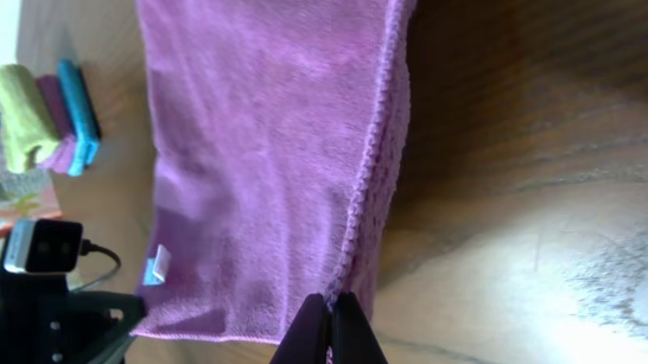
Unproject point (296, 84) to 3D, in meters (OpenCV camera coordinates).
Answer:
(-0.015, -0.053, 0.210)

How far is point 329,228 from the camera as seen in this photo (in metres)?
0.21

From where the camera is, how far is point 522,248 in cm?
14.7

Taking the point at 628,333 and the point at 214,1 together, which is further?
the point at 214,1

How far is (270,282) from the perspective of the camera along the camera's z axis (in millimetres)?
246

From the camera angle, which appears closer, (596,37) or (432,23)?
(596,37)

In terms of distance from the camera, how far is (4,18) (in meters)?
0.79

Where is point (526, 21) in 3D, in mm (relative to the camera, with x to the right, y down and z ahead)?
(69, -55, 129)

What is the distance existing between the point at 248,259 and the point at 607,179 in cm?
20.6

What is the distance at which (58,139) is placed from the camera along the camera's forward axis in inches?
19.98

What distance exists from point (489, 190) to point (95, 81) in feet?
1.67

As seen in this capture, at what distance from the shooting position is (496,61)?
0.14 meters

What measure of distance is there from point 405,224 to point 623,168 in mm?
90

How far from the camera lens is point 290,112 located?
0.716ft

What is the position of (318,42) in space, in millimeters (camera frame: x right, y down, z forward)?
(-3, -70, 191)

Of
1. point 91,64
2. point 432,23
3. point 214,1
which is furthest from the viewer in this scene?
point 91,64

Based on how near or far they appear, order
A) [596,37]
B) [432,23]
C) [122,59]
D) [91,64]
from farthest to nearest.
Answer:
[91,64]
[122,59]
[432,23]
[596,37]

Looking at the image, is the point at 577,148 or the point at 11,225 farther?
the point at 11,225

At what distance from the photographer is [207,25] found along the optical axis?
25.5 cm

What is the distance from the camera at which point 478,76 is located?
0.14 m

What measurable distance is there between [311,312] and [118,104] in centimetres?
45.1

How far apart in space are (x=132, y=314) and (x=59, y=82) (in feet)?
1.34

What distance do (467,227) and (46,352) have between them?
0.950ft
